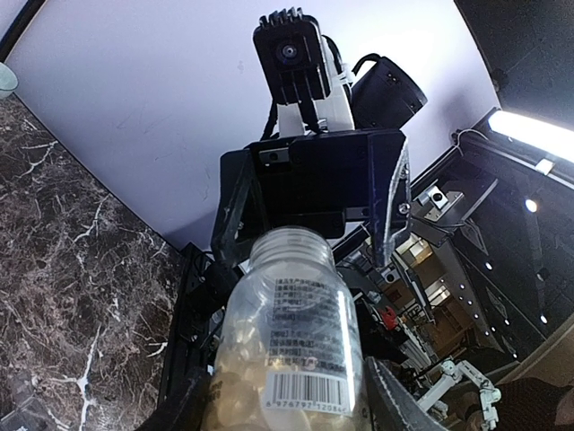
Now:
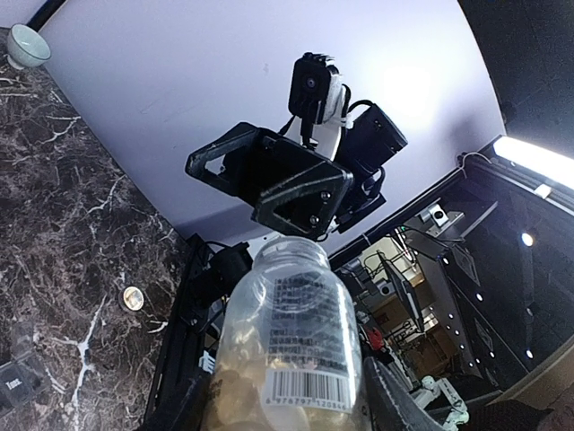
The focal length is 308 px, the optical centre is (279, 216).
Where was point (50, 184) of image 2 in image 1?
[32, 219]
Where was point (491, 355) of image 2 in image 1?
[506, 322]
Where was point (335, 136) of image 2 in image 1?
moved
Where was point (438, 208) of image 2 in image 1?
[436, 190]
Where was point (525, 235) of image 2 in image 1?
[528, 202]
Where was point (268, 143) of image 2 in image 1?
moved
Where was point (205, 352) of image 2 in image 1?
[209, 366]
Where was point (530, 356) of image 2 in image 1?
[544, 321]
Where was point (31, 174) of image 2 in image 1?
[11, 213]
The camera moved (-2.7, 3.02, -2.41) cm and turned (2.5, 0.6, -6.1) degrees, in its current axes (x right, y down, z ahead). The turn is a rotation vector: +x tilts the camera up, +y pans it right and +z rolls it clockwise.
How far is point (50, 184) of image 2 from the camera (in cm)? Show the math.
Same point in image 1: (32, 219)
Lens distortion: too large to triangulate
Depth by eye ≈ 39.4 cm
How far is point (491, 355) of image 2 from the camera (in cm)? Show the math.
Same point in image 1: (506, 322)
Lens distortion: too large to triangulate
Depth by eye ≈ 446.8 cm
